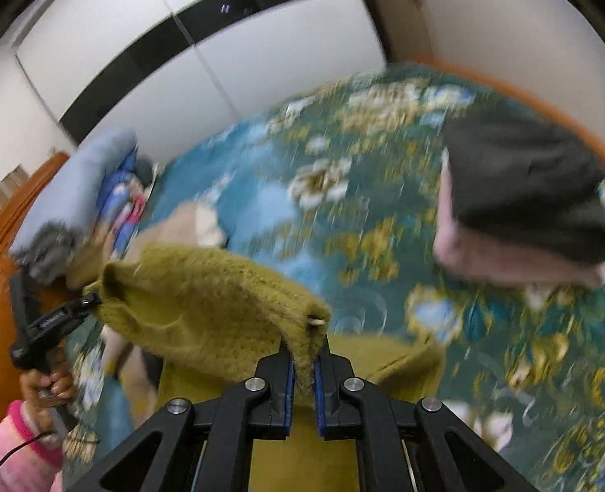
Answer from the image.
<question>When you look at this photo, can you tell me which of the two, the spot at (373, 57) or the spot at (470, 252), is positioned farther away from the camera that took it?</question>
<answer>The spot at (373, 57) is more distant.</answer>
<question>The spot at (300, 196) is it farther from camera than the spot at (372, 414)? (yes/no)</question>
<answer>Yes.</answer>
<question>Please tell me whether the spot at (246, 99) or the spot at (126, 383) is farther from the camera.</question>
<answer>That would be the spot at (246, 99).</answer>
